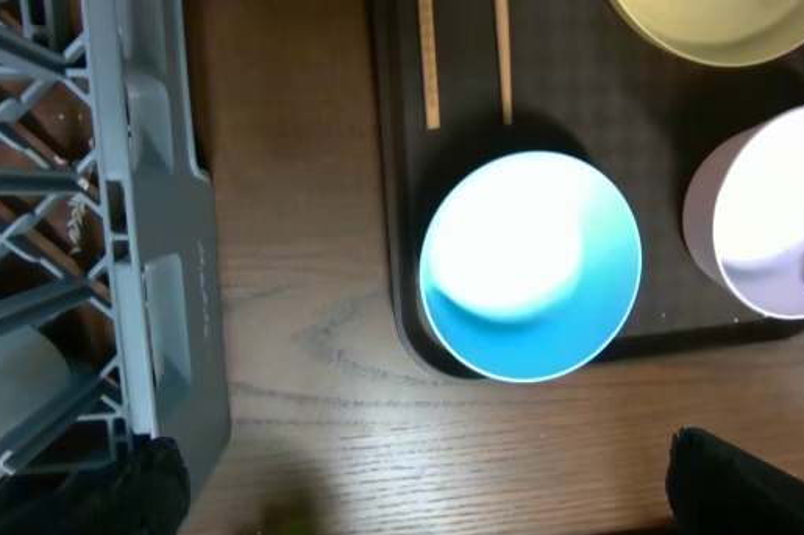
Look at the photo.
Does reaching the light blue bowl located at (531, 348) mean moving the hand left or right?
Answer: right
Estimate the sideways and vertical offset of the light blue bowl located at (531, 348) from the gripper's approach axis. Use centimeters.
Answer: 6.5 right, 8.9 down
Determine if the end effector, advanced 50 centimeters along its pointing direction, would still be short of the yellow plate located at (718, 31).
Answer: No.
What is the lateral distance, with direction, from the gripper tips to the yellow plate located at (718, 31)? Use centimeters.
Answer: 18.1 right
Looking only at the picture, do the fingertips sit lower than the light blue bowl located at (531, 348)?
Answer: Yes.
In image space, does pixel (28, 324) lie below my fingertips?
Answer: No.
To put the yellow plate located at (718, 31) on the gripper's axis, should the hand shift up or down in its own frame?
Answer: up
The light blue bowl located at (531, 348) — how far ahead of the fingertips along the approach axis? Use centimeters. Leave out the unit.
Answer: 17.3
